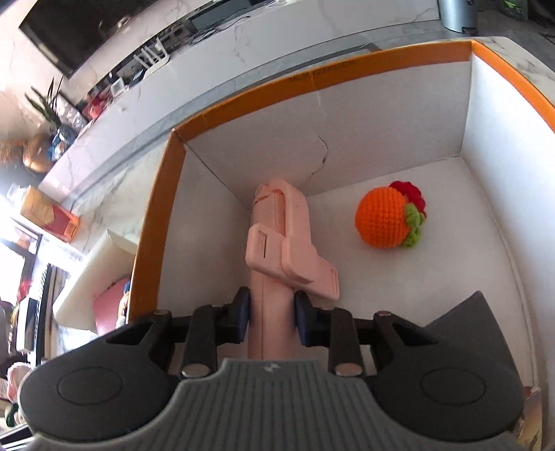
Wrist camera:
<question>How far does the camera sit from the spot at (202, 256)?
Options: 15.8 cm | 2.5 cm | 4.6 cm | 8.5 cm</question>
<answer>15.8 cm</answer>
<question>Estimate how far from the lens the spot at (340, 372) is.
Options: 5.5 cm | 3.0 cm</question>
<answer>5.5 cm</answer>
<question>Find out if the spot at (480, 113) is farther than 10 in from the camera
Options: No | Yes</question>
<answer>No</answer>
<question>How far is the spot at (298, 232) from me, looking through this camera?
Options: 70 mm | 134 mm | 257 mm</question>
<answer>134 mm</answer>
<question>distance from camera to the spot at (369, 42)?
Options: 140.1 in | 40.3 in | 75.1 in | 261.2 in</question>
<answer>40.3 in</answer>
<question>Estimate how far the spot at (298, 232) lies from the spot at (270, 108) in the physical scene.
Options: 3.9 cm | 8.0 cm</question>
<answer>8.0 cm</answer>
